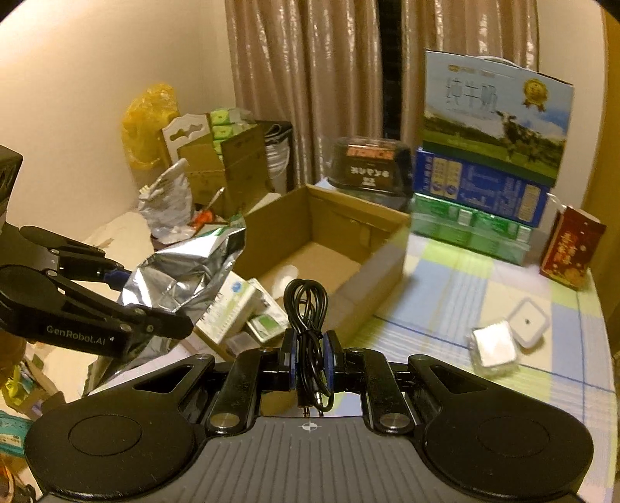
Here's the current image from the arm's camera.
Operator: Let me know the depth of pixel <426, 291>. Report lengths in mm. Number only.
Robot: 475
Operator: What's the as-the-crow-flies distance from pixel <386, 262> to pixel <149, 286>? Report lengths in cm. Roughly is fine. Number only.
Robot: 31
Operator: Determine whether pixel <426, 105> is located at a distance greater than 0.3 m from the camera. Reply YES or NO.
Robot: YES
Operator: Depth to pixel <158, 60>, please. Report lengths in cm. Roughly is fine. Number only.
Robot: 125
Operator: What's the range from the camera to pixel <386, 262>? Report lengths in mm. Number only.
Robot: 396
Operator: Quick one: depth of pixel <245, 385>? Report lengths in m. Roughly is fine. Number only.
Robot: 0.07
